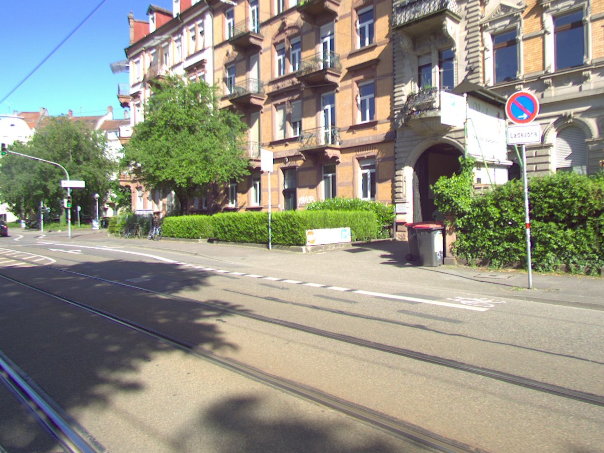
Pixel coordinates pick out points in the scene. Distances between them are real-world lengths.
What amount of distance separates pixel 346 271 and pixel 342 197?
10.2 meters

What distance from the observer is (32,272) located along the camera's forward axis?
14.2m

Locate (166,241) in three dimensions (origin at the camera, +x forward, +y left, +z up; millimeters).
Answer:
(25514, 7592, -798)

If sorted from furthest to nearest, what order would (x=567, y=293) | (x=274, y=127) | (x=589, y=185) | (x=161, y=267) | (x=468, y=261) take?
(x=274, y=127)
(x=161, y=267)
(x=468, y=261)
(x=589, y=185)
(x=567, y=293)

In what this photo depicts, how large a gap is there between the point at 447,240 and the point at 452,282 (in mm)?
2166

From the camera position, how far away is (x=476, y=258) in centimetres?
1086

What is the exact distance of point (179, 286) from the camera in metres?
10.2

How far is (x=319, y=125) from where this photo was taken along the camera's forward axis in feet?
76.8

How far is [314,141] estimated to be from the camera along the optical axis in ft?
77.1

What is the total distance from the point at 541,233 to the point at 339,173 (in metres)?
13.3

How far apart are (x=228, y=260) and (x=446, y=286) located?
926 centimetres

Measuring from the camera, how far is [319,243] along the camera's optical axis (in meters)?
16.5

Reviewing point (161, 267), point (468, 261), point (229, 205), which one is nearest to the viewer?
point (468, 261)

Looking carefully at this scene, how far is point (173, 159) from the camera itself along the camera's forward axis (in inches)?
890

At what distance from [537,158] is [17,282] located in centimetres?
1648

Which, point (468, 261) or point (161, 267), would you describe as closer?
point (468, 261)

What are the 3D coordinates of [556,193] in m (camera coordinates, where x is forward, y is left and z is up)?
(9.39, -5.56, 0.70)

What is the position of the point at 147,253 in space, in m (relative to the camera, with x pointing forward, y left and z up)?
(21.17, 7.13, -1.20)

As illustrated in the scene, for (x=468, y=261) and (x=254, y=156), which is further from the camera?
(x=254, y=156)

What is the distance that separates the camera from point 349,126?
21713 millimetres

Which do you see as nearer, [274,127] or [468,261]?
[468,261]

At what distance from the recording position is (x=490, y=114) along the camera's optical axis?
12.4m

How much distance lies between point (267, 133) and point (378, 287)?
60.6ft
